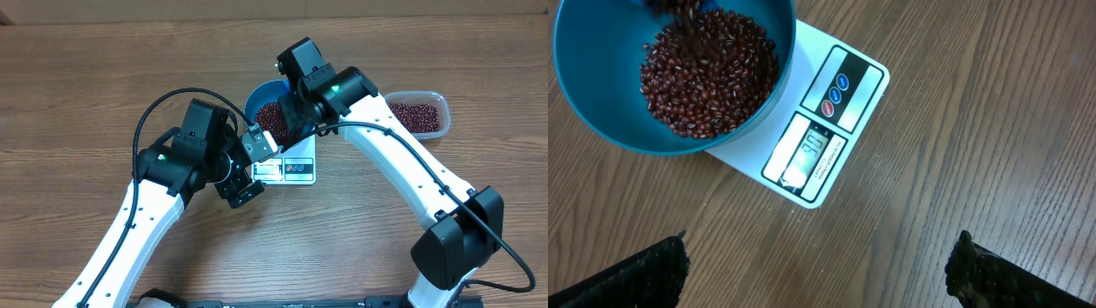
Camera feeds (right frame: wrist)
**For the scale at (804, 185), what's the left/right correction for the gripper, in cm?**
left 1.7 centimeters

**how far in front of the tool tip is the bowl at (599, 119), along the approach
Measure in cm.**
approximately 10.8 centimeters

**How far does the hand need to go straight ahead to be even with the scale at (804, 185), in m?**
approximately 0.145 meters

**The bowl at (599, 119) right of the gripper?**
no

